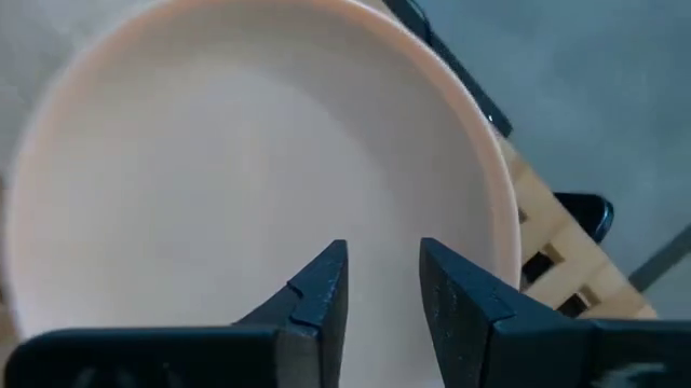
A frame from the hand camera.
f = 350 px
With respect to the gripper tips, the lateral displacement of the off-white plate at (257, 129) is five centimetres to the left.
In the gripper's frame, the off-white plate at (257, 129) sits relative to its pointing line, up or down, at three centimetres up.
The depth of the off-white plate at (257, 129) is fourteen centimetres.
